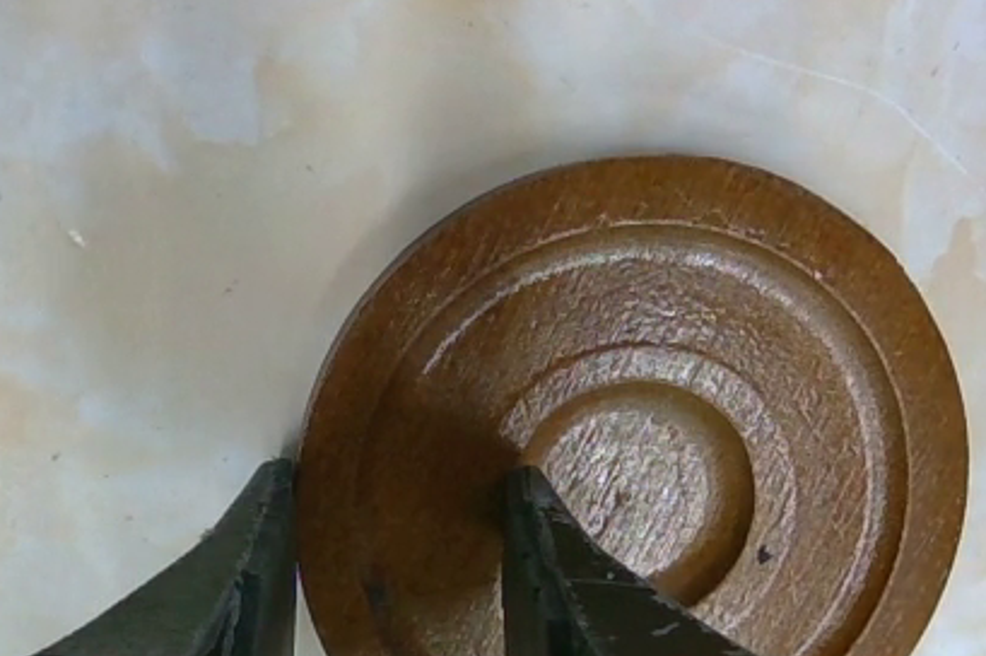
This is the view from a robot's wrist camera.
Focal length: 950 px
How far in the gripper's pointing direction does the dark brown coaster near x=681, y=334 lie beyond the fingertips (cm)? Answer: 1.6 centimetres
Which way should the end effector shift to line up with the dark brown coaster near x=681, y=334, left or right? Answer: Right
